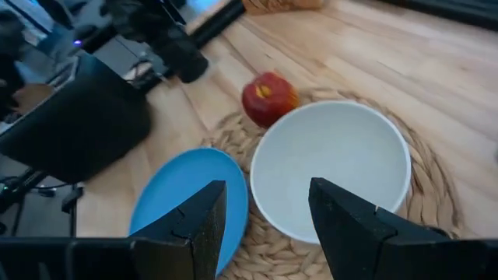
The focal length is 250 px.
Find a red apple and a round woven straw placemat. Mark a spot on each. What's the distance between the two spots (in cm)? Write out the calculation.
Red apple: at (269, 97), depth: about 32.1 cm
Round woven straw placemat: at (424, 202), depth: about 25.4 cm
Offset across the image: about 19.2 cm
Depth offset = 32.1 - 25.4 = 6.7 cm
Total distance = sqrt(offset across the image^2 + depth offset^2) = sqrt(19.2^2 + 6.7^2) = 20.3 cm
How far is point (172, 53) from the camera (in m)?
0.565
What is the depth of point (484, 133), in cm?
26.7
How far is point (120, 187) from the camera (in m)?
0.502
